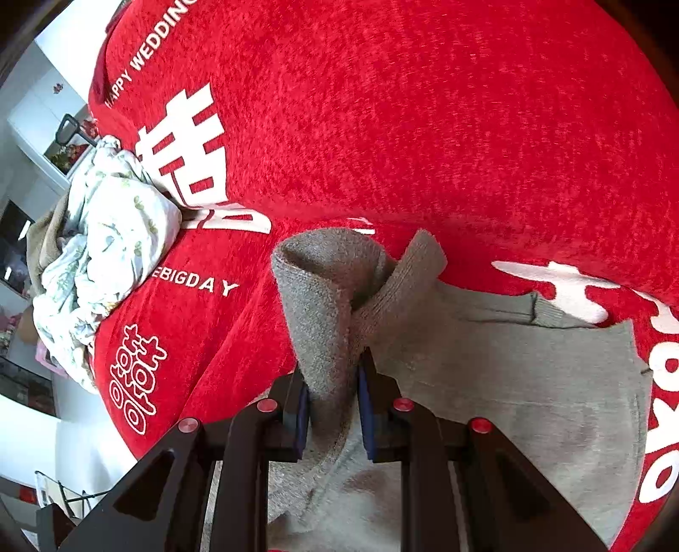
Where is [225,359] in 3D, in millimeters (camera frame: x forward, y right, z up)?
(303, -137, -88)

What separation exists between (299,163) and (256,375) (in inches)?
8.89

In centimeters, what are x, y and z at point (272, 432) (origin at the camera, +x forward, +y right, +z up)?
(7.2, -1.9, -4.4)

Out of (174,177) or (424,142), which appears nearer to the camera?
(424,142)

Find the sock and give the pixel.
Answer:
(326, 289)

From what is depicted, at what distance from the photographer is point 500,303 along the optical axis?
0.209m

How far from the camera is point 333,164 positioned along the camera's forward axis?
219mm

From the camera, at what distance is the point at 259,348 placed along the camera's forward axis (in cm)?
28.5

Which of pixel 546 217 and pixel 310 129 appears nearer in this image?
pixel 546 217

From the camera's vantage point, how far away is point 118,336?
15.32 inches

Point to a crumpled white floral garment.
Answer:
[106, 263]

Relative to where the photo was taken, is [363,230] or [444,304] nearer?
[444,304]

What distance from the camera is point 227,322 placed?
35.2 cm

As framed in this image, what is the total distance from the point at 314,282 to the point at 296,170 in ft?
0.634

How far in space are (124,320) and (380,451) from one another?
1.803 feet

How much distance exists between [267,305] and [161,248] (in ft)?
0.977

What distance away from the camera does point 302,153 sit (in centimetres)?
22.9

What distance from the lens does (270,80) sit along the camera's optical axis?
0.206 m

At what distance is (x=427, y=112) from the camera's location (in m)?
0.148
